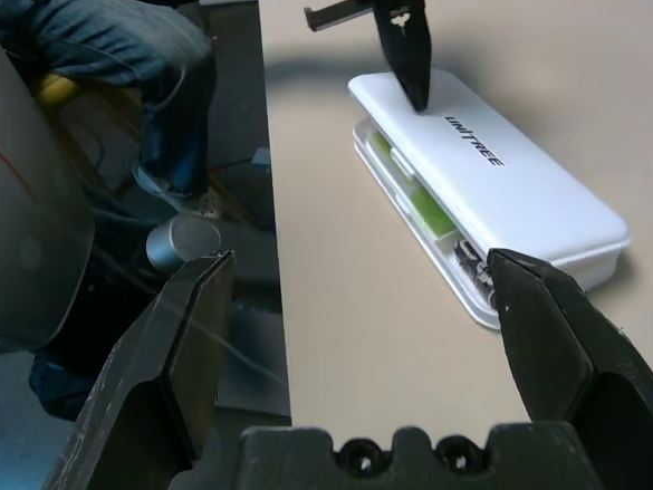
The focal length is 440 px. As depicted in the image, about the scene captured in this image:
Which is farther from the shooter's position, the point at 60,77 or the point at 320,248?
the point at 60,77

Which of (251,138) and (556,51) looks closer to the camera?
(556,51)

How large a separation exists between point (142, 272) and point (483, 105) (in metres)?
0.35

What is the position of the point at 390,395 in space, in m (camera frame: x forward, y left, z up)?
(0.227, -0.033, -0.078)

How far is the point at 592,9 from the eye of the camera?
0.36m

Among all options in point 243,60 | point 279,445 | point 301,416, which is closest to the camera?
point 279,445

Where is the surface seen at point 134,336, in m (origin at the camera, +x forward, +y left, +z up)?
(0.086, 0.037, -0.018)

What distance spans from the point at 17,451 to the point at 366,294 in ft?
4.88

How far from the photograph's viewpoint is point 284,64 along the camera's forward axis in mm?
447

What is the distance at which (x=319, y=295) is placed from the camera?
276 millimetres

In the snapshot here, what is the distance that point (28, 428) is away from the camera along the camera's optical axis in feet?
4.32

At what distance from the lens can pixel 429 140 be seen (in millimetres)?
267

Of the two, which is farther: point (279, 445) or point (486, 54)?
point (486, 54)

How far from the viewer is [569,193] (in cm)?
23.1

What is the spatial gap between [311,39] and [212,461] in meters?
0.42

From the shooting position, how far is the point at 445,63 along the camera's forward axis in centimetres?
37.9

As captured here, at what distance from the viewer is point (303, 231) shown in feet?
1.02

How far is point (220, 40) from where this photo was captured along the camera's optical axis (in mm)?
2355

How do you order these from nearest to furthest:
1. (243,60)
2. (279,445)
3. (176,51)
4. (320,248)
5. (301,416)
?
(279,445) < (301,416) < (320,248) < (176,51) < (243,60)

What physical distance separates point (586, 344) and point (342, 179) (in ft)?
0.86

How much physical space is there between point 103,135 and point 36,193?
1.50 meters

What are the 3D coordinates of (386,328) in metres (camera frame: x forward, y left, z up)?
(0.250, -0.034, -0.047)

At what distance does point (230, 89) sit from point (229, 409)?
1.85 metres
